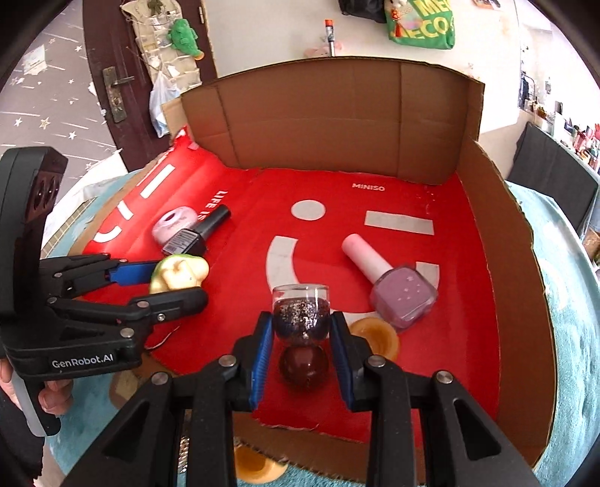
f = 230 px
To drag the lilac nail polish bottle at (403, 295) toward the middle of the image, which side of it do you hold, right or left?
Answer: left
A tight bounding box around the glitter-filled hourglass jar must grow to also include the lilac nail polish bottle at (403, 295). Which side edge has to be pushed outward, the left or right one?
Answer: right
